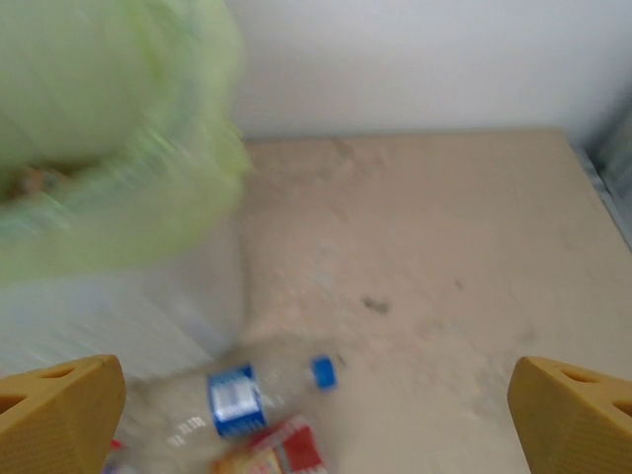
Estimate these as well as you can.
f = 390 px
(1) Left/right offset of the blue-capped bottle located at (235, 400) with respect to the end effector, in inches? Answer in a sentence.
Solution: Lining my fingers up with the blue-capped bottle located at (235, 400) takes a sideways move of 2.7 in left.
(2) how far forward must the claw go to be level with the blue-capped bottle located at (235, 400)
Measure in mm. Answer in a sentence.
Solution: Along where the gripper points, the separation between its tips and the blue-capped bottle located at (235, 400) is 163 mm.
